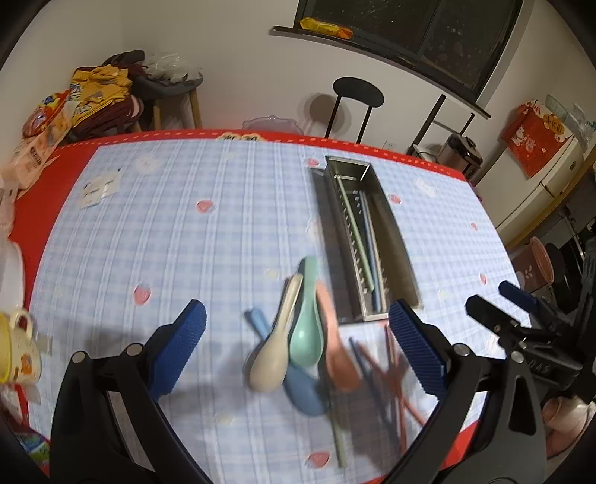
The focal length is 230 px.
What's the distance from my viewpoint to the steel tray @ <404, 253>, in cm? 31
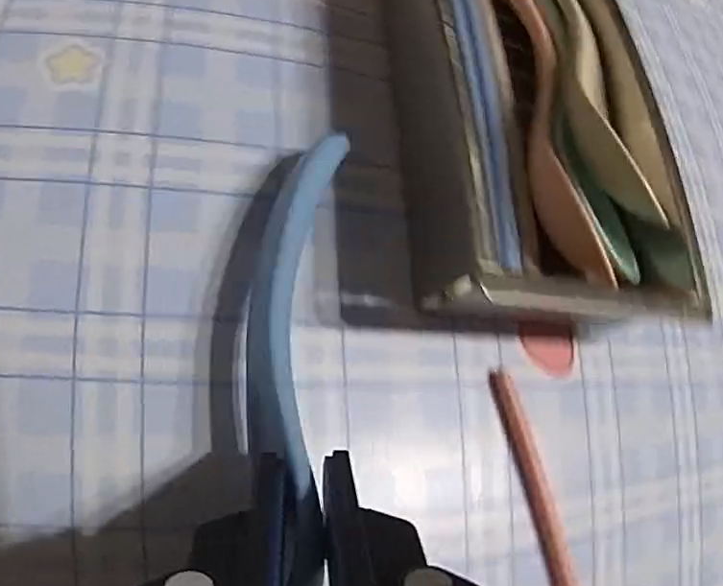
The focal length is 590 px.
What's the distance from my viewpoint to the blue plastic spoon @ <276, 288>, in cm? 13
